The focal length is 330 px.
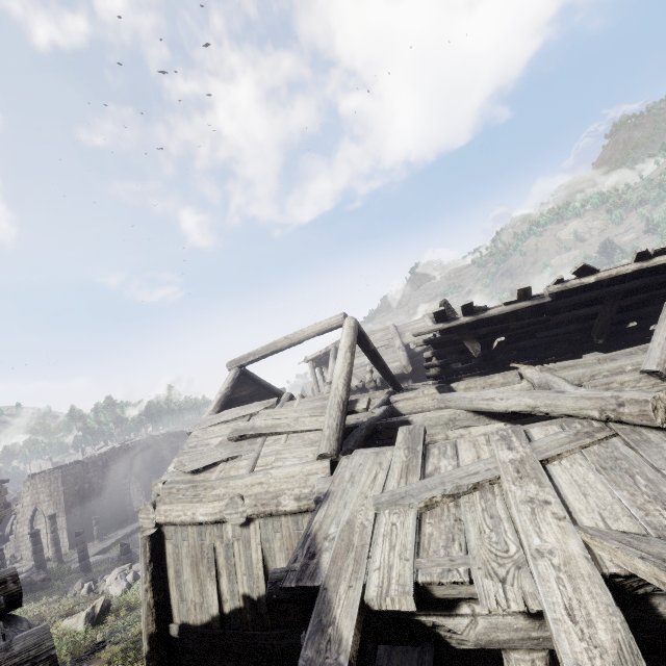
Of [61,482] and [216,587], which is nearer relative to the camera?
[216,587]

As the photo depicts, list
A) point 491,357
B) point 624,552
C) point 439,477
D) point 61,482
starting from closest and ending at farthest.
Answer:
point 624,552 < point 439,477 < point 491,357 < point 61,482

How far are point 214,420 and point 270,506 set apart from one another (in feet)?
11.9

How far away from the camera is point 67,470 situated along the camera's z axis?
30672 millimetres

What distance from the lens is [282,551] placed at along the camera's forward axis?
6.45 meters

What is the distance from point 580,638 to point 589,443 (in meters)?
2.62

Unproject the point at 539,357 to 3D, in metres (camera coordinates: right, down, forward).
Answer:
(7.46, 0.88, 12.03)

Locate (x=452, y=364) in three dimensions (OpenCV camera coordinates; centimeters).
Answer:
(453, 121, 1267)

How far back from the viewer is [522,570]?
2842 millimetres

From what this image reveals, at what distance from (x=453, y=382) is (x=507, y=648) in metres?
9.98

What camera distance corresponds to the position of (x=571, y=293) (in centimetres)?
965

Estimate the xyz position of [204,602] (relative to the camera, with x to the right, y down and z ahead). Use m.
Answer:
(-2.70, 5.66, 7.01)

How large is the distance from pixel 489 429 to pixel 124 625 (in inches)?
553

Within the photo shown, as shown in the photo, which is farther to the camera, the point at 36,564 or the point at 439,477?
the point at 36,564

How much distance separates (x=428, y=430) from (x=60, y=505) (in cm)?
3642

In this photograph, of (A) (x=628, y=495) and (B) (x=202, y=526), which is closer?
(A) (x=628, y=495)

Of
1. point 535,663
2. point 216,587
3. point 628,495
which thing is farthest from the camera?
point 216,587

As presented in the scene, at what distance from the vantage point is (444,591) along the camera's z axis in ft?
10.3

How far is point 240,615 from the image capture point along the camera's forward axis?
6629 millimetres

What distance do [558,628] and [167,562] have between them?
7.95m

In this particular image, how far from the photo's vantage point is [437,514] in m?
3.93

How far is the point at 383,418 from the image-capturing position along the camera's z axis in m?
9.52

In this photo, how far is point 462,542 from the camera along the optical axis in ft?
11.3
